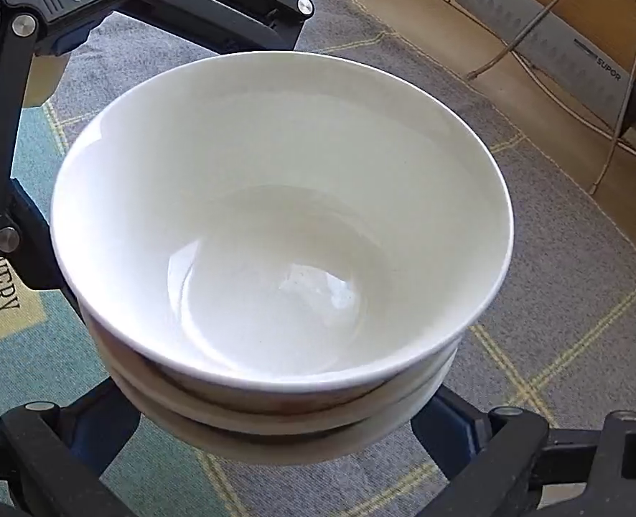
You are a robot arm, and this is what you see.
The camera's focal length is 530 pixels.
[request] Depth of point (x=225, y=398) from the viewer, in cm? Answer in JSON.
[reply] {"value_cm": 9.1}
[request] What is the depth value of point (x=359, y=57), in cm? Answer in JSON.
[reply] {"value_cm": 42.9}
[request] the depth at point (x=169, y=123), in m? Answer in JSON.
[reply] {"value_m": 0.138}
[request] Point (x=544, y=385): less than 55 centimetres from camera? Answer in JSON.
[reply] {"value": true}
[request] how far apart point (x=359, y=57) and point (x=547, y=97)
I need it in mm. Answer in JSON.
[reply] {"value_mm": 177}
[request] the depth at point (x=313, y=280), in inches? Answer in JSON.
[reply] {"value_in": 5.8}
